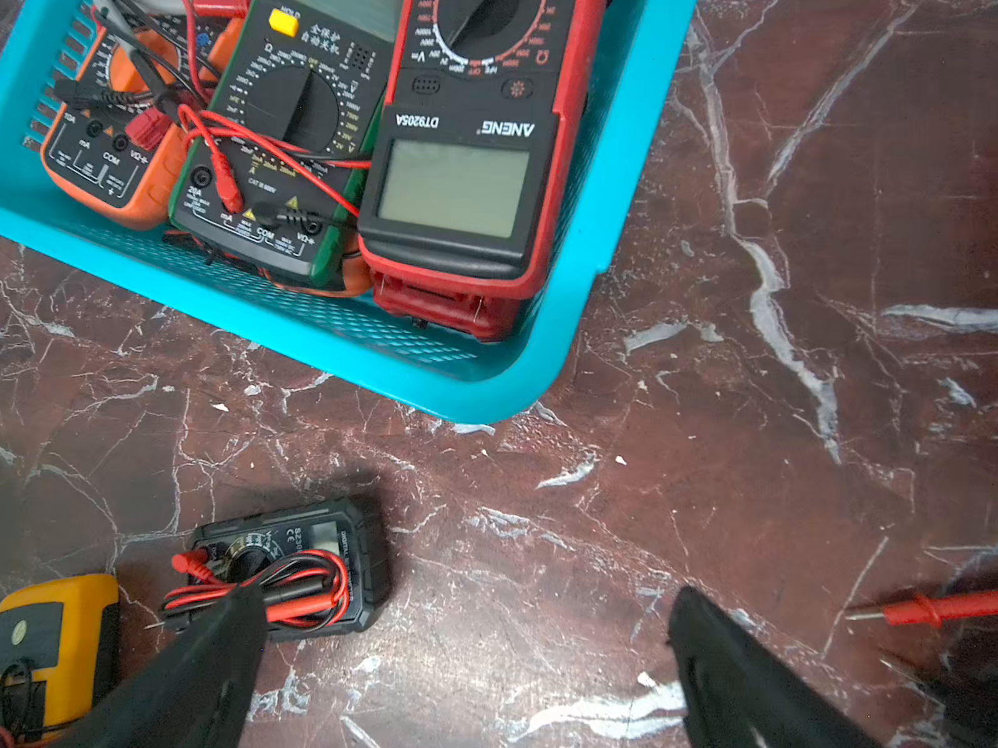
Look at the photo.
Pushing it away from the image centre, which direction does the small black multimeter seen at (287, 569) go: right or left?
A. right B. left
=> B
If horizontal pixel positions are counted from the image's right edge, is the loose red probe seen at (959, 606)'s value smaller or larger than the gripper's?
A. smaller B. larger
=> A
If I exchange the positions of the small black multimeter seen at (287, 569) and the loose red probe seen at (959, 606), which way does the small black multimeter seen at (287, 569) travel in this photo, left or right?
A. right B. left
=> A
